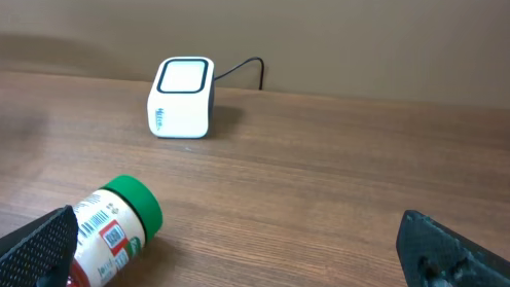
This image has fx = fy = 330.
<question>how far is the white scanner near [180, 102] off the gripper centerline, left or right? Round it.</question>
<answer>Left 8 centimetres</answer>
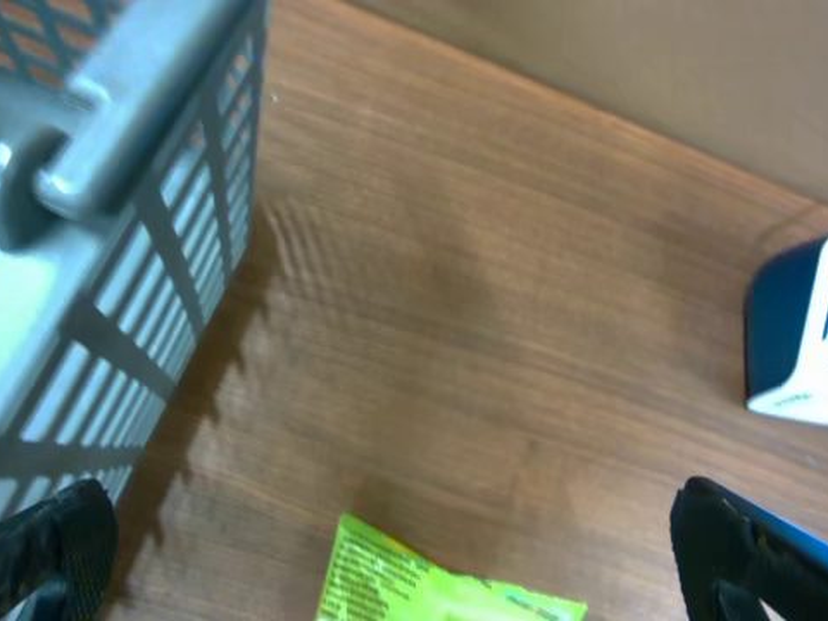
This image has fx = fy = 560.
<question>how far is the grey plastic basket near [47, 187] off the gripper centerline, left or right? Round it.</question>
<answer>Left 7 centimetres</answer>
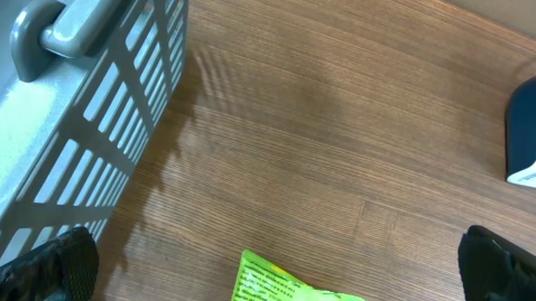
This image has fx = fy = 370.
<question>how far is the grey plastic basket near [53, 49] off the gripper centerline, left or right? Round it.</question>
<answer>Left 7 centimetres</answer>
